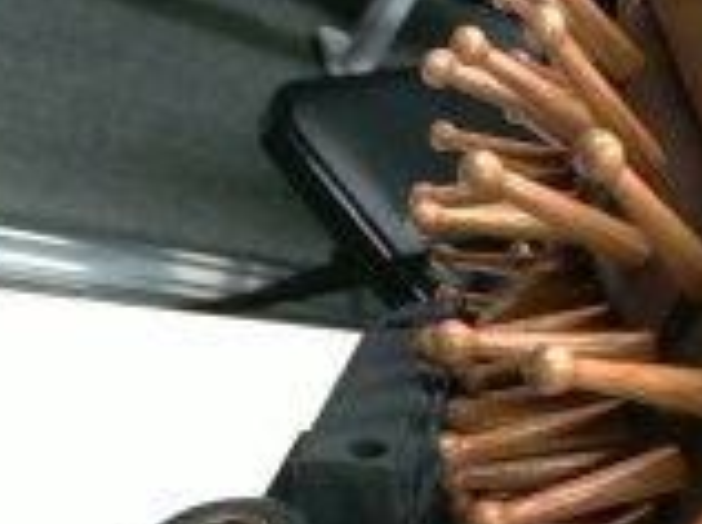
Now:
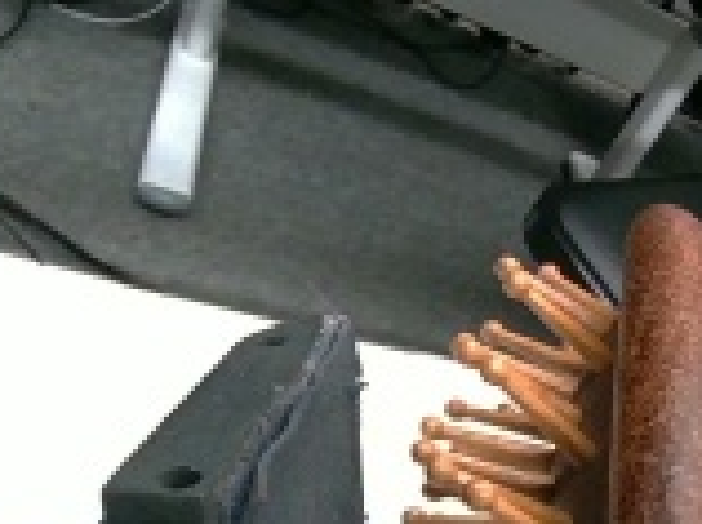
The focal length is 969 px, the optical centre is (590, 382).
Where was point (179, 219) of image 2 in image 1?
out of view
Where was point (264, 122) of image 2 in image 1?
out of view
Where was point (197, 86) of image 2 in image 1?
out of view
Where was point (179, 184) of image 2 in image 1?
out of view
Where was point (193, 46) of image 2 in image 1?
out of view
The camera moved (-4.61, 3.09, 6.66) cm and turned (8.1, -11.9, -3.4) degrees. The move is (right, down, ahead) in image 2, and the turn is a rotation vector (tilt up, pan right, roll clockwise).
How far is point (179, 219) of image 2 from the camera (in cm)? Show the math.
Same point in image 1: out of view, so can't triangulate
Depth by eye ~ 132.1 cm
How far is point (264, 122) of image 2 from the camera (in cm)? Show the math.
Same point in image 1: out of view, so can't triangulate
Depth by eye ~ 155.7 cm
